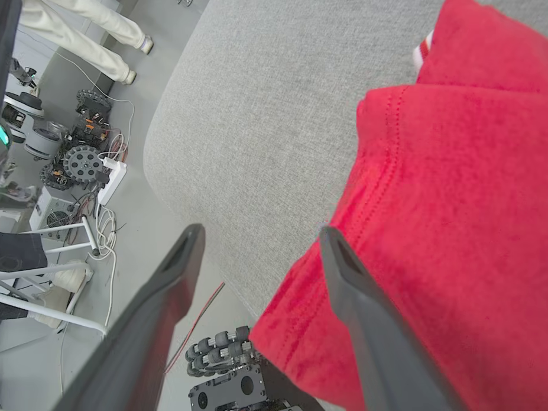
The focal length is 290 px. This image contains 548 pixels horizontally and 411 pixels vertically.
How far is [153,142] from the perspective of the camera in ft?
1.26

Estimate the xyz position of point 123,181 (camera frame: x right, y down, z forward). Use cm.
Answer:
(-90.8, -14.6, 167.9)

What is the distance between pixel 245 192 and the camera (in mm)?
237

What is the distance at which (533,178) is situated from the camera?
0.11m

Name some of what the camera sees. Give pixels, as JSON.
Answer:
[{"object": "person", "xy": [104, 22]}]

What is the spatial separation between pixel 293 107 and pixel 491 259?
0.15 m

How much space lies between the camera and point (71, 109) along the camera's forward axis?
182.6 centimetres

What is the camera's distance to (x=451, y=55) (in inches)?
4.98

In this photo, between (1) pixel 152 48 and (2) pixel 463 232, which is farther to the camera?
(1) pixel 152 48

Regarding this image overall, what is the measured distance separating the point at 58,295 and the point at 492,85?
76.98 inches

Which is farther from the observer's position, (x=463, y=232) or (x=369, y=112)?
(x=369, y=112)

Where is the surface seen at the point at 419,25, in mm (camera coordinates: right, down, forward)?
(81, -101, 166)

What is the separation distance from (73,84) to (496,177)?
236.7cm

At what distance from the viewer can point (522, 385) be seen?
0.11m

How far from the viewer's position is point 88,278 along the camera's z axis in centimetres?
165.2

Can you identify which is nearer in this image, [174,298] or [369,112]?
[174,298]

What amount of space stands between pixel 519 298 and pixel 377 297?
71mm

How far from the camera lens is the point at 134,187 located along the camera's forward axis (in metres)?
1.55
